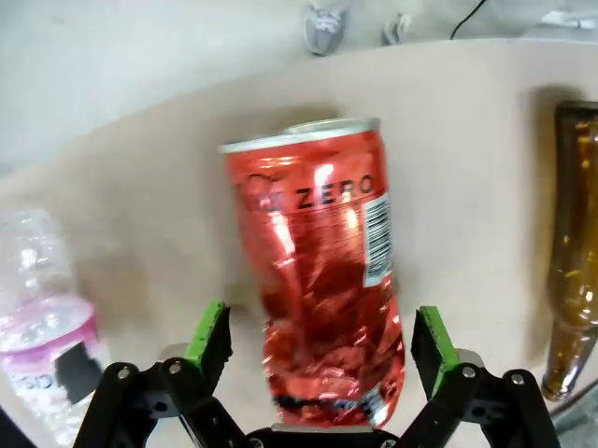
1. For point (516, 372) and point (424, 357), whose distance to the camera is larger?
point (424, 357)
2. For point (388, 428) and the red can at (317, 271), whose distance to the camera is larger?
point (388, 428)
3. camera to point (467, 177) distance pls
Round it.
6 inches
